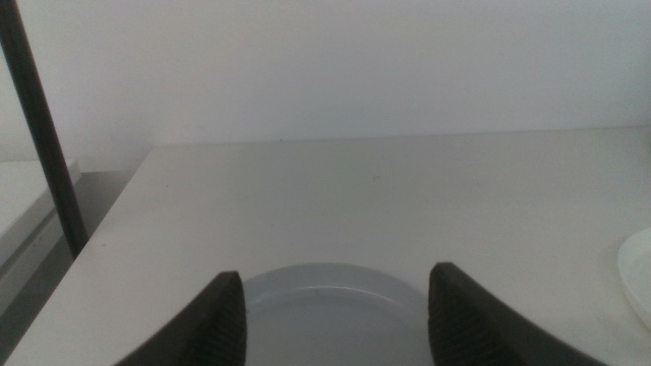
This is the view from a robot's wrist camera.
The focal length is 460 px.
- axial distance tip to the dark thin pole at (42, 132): 28.6 centimetres
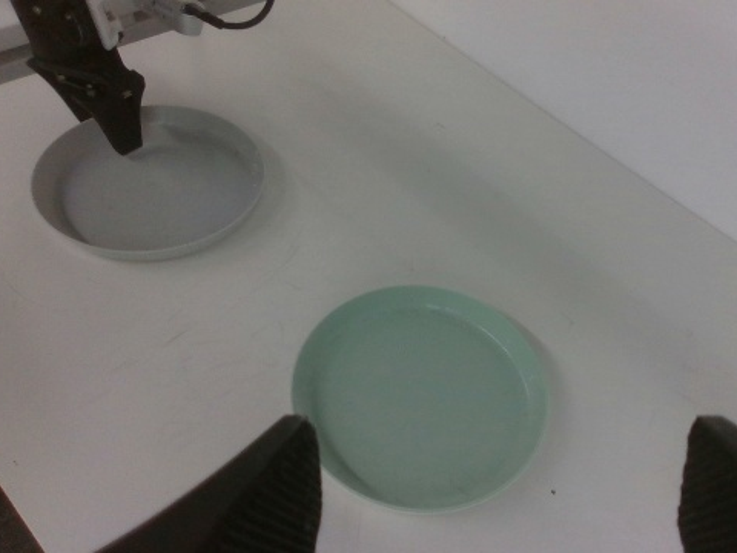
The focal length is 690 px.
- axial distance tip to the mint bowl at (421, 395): 35.9 centimetres
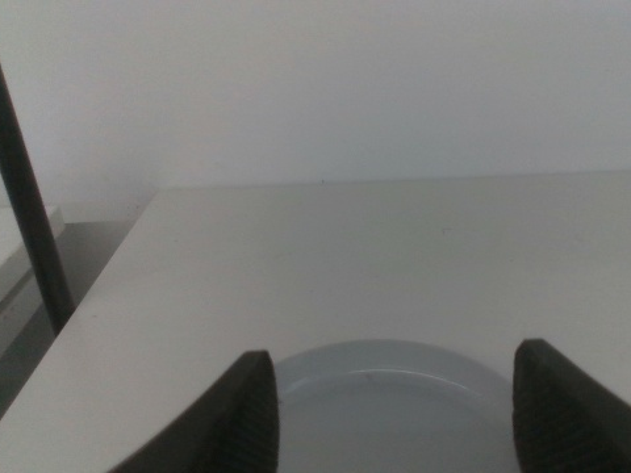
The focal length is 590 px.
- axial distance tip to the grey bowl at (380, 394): 19.8 centimetres
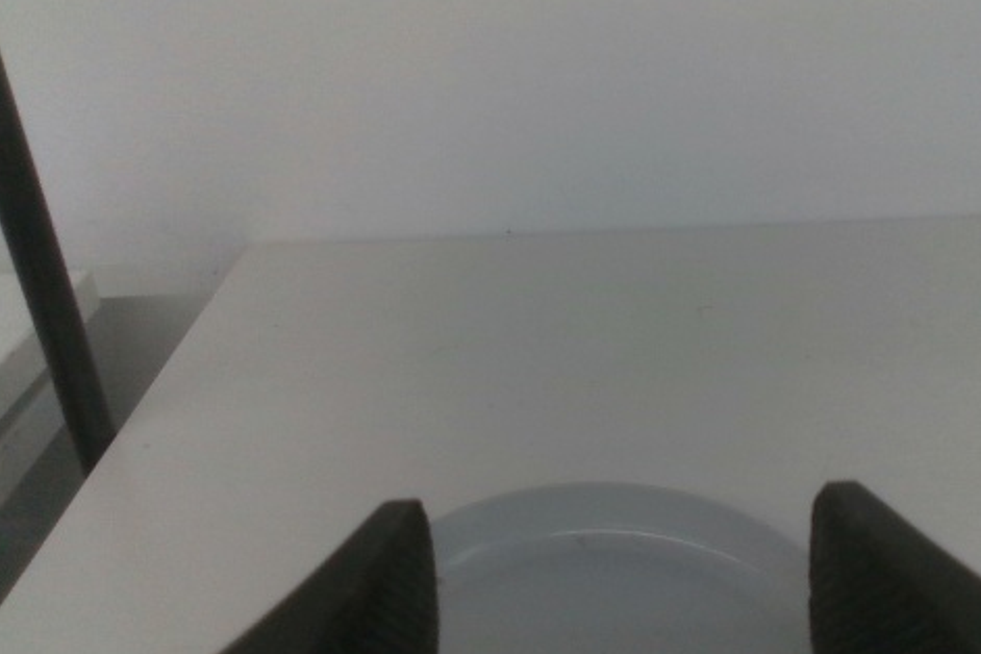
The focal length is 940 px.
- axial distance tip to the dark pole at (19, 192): 28.5 centimetres
